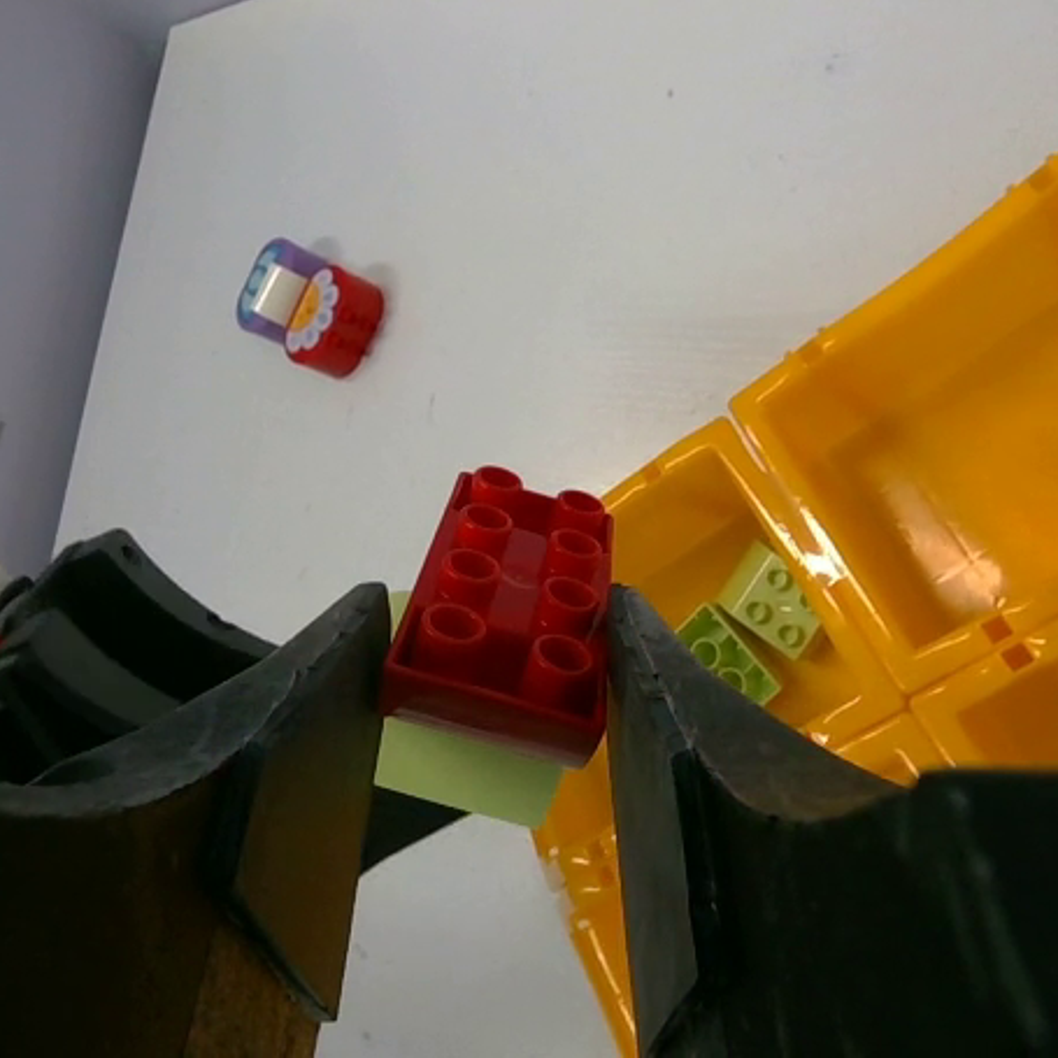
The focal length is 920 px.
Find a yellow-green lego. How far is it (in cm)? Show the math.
Location: (766, 603)
Opposite edges: (736, 567), (810, 641)
Apparent size = √((810 - 736)² + (641 - 567)²) = 105 px
True size ≈ 4.3 cm
Depth = focal length × true size / apparent size = 920 × 4.3 / 105 = 37.7 cm
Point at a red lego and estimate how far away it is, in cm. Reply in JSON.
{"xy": [496, 656], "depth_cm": 13.7}
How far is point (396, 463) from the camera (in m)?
0.53
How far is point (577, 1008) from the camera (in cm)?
40.6
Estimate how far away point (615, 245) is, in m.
0.47
